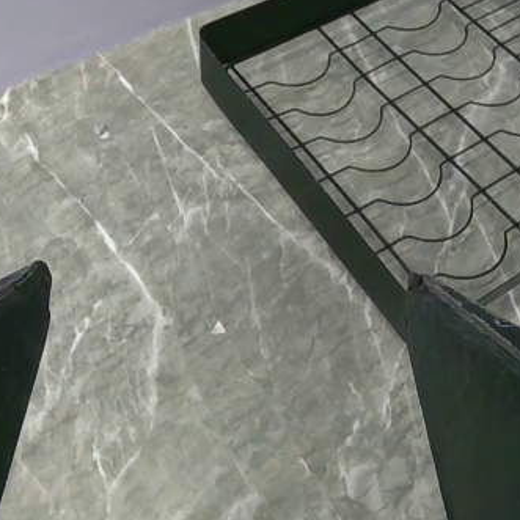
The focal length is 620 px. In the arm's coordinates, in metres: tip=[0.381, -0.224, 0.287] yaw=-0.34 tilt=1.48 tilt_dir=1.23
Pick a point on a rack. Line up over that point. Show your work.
Rack: at (464, 101)
Going straight down, the gripper lands at: (234, 492)
Offset right in the picture ≈ 0.184 m
Offset up in the picture ≈ 0.301 m
Picture right, in the arm's axes = (cos(yaw), sin(yaw)) = (cos(-0.34), sin(-0.34)) = (0.943, -0.333)
Picture up, in the arm's axes = (-sin(yaw), cos(yaw)) = (0.333, 0.943)
Move = offset right × picture right + offset up × picture up = 0.184 × (0.943, -0.333) + 0.301 × (0.333, 0.943) = (0.274, 0.223) m
Goal = tip + move = (0.381, -0.224) + (0.274, 0.223) = (0.655, -0.001) m
Length of the move = √(0.274² + 0.223²) = 0.353 m
Lined up already (within 0.02 m)? 0.353 ≥ 0.02, so no
